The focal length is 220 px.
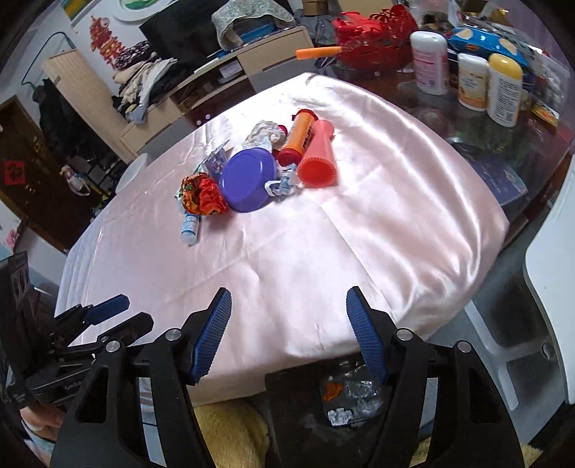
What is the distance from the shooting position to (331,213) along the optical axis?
19.6 centimetres

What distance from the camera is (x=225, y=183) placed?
24.3cm

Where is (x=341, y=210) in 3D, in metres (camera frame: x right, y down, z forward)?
(0.049, -0.023, 0.193)

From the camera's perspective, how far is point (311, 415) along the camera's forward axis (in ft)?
1.161

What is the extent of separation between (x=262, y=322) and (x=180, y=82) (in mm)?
1593

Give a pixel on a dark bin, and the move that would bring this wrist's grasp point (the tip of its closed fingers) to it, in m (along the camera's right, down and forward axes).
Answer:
(345,396), offset (0.131, 0.325, 0.265)

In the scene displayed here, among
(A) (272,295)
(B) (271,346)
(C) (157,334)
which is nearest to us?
(B) (271,346)

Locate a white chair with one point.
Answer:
[553, 288]

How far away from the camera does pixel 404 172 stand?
184mm

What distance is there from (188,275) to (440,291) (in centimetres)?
24.0

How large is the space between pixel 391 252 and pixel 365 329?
0.263ft

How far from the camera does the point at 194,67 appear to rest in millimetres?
1109

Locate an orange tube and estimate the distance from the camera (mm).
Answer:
(300, 135), 240 mm

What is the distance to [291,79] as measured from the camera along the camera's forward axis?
43.6 centimetres

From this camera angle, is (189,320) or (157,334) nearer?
(189,320)

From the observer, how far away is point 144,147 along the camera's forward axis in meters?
1.288

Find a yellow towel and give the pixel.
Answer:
(230, 425)

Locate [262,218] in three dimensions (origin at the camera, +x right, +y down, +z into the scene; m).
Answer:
(-0.025, -0.019, 0.226)

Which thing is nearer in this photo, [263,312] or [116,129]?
[263,312]

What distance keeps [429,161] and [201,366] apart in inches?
8.95

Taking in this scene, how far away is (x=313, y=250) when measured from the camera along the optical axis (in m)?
0.184
